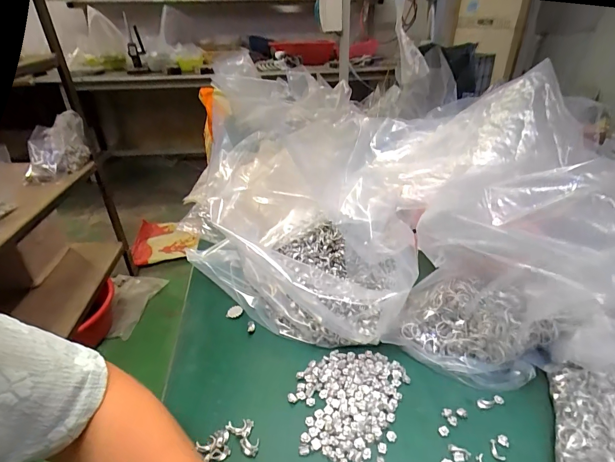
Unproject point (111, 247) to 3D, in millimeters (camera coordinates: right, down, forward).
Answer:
(-831, 68, 1546)

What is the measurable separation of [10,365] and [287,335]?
29.0cm

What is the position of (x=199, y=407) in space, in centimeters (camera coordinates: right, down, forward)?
(-11.3, 18.6, 38.3)

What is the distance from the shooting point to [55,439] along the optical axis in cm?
24.7

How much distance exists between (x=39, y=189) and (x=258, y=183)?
94.7 cm

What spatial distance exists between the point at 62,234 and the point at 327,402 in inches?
60.05

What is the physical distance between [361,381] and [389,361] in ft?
0.145

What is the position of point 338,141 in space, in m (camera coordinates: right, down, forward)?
(0.058, -0.165, 0.673)

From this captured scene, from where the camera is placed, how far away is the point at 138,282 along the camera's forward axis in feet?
5.526

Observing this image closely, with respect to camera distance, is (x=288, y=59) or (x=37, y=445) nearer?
(x=37, y=445)

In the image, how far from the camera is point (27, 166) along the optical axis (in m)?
1.269

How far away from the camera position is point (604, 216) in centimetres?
33.5

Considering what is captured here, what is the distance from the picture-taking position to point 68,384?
25.3 centimetres

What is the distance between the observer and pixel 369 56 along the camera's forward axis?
1675 millimetres

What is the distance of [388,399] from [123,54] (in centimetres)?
265.9

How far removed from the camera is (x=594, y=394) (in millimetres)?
339

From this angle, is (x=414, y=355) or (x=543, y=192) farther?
(x=414, y=355)

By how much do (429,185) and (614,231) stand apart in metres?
0.180

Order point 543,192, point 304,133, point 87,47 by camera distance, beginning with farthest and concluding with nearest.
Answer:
point 87,47 > point 304,133 > point 543,192

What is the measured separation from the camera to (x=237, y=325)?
481mm

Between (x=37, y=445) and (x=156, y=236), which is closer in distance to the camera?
(x=37, y=445)

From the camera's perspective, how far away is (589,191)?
357 mm

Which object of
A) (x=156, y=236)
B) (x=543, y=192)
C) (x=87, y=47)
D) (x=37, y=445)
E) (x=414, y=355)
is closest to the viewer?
(x=37, y=445)
